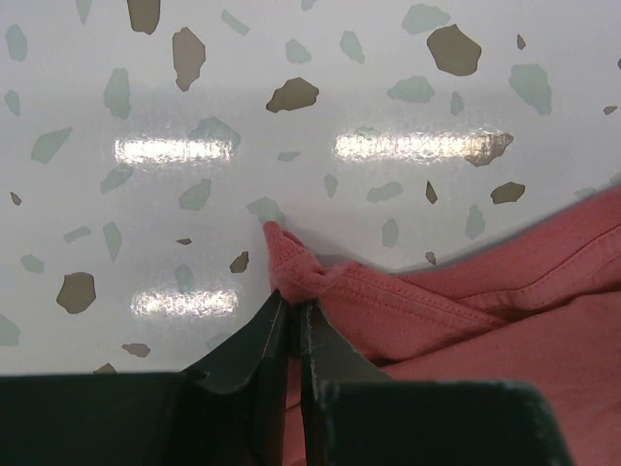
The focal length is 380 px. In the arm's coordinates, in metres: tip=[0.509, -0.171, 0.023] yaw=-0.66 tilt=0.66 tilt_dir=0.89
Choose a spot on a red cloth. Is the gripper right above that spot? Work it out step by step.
Red cloth: at (527, 310)
Spot straight below the gripper: (296, 292)
Error right in the picture ≈ 0.094 m
Error up in the picture ≈ -0.005 m
Picture right, in the arm's axes = (cos(yaw), sin(yaw)) = (cos(-0.66), sin(-0.66)) = (0.790, -0.613)
Picture up, in the arm's axes = (-sin(yaw), cos(yaw)) = (0.613, 0.790)
Move = error right · picture right + error up · picture up = 0.094 · (0.790, -0.613) + (-0.005) · (0.613, 0.790) = (0.071, -0.062) m
Goal = tip + move = (0.509, -0.171) + (0.071, -0.062) = (0.580, -0.233) m
Length of the move = √(0.071² + (-0.062)²) = 0.094 m
Lined up (within 0.02 m)? 0.094 ≥ 0.02, so no
